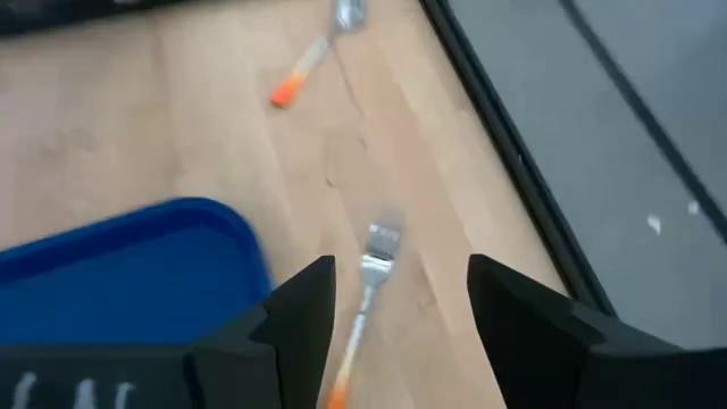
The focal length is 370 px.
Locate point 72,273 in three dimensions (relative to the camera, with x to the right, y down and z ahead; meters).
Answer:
(-0.240, 0.055, 0.297)

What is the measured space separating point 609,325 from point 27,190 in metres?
0.430

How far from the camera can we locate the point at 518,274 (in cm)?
9.0

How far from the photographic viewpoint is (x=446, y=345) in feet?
0.970

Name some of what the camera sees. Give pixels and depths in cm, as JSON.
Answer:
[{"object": "fork", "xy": [369, 283], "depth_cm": 30.8}, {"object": "black rail", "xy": [512, 159], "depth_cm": 33.9}, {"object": "spoon", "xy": [318, 51], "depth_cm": 38.8}]

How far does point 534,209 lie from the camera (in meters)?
0.332

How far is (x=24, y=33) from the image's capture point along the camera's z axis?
0.375m

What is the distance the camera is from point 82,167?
13.07 inches

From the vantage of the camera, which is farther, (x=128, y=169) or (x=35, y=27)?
(x=35, y=27)

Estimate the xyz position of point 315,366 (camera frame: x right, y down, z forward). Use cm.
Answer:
(-1.1, 3.6, 8.1)

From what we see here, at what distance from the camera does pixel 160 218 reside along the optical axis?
301 millimetres

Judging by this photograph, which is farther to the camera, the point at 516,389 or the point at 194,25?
the point at 194,25

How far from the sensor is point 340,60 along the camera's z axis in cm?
38.6

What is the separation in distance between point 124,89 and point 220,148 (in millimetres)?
122

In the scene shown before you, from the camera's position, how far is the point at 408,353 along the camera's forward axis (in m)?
0.292

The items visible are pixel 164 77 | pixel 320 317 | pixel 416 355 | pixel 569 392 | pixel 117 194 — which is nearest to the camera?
pixel 569 392

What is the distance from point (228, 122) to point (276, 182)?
0.081m

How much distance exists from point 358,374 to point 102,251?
233mm
